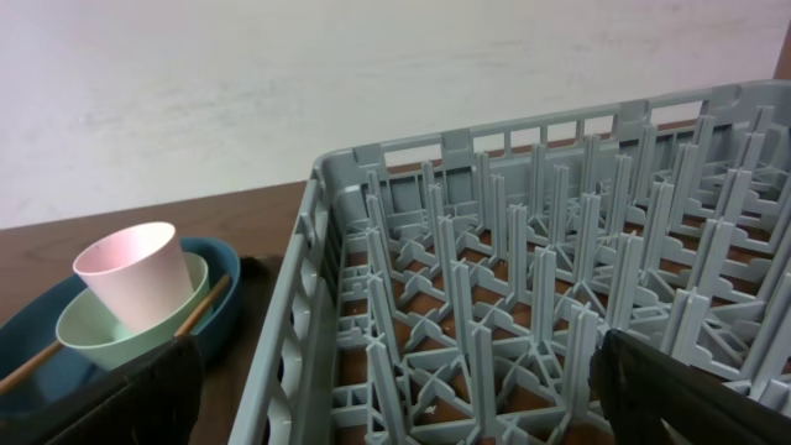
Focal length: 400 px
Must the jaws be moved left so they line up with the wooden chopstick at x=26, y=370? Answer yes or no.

yes

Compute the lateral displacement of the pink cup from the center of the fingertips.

20.0 cm to the left

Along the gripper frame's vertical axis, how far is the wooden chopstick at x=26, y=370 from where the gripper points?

14.6 cm down

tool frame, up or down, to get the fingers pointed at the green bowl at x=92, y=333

down

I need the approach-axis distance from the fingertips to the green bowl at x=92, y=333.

19.5 cm

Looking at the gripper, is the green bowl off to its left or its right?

left

